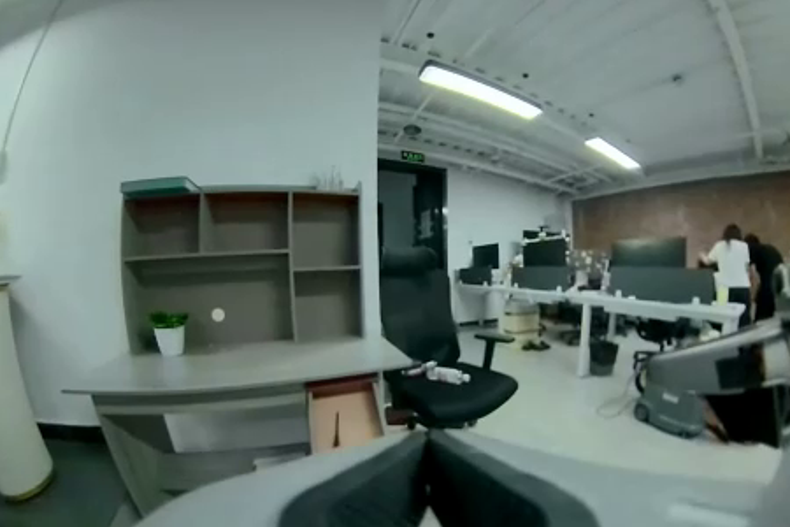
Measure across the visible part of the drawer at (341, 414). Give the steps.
Real size ≈ 19.6 cm
Edges: (309, 419), (379, 409)
Apparent size = √((379 - 309)² + (419 - 409)²) = 71 px
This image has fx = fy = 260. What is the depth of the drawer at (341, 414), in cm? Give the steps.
Depth = focal length · real size / apparent size = 260 · 19.6 / 71 = 71.8 cm
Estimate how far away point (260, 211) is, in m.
0.883
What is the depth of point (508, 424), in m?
1.526
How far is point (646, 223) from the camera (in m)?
3.463
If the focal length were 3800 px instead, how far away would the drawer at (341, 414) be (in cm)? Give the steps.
Depth = focal length · real size / apparent size = 3800 · 19.6 / 71 = 1049.0 cm
